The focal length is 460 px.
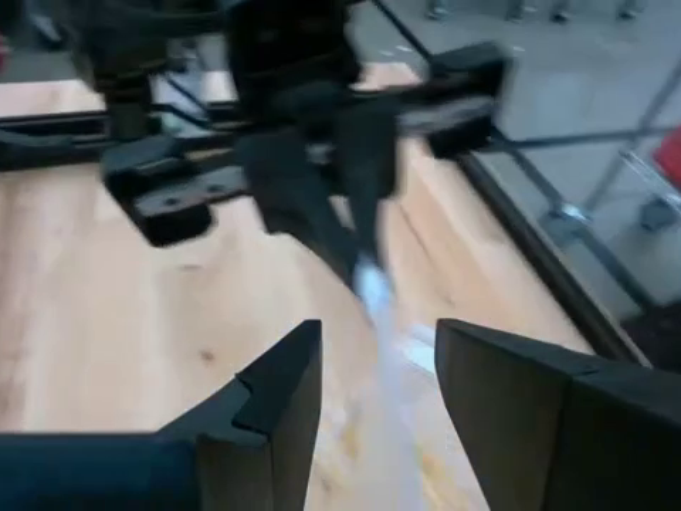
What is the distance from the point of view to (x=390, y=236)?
0.472 meters

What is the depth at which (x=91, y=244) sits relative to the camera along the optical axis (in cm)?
42.4

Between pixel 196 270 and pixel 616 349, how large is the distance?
14.58 inches

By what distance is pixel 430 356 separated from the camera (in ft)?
1.246

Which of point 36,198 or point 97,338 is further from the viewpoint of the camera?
point 36,198

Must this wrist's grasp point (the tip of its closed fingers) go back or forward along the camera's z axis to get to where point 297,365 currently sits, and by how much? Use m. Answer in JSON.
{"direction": "back", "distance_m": 0.030}

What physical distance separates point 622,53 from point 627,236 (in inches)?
66.96

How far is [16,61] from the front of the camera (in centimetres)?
195.4

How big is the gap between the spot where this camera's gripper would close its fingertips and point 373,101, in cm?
12.2

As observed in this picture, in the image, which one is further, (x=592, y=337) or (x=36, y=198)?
(x=36, y=198)

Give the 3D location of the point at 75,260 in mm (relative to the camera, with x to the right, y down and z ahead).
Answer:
(-239, 4, 410)

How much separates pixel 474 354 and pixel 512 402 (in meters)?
0.020

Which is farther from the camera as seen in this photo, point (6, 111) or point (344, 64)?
point (6, 111)

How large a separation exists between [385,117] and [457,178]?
1.241 feet

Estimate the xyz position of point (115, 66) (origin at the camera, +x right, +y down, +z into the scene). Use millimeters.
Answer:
(-208, -175, 421)

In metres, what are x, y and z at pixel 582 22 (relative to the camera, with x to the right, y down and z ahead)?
(1.560, -1.507, 2.973)

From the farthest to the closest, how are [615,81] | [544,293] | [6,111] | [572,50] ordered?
[572,50] > [615,81] > [6,111] > [544,293]

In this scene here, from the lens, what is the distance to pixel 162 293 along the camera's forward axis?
396mm

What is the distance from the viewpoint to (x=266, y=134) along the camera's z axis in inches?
7.45

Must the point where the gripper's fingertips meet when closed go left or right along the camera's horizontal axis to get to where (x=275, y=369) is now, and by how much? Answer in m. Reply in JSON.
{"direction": "left", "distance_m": 0.020}

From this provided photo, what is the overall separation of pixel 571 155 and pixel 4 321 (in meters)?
2.038

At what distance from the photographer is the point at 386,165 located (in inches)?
8.10

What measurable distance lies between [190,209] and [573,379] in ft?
0.659

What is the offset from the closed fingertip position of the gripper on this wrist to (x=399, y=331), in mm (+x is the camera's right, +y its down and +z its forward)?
(41, 46, 285)

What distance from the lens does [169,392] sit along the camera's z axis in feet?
1.107

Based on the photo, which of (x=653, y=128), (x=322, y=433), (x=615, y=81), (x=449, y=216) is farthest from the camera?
(x=615, y=81)

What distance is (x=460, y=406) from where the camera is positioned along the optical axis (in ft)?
0.297
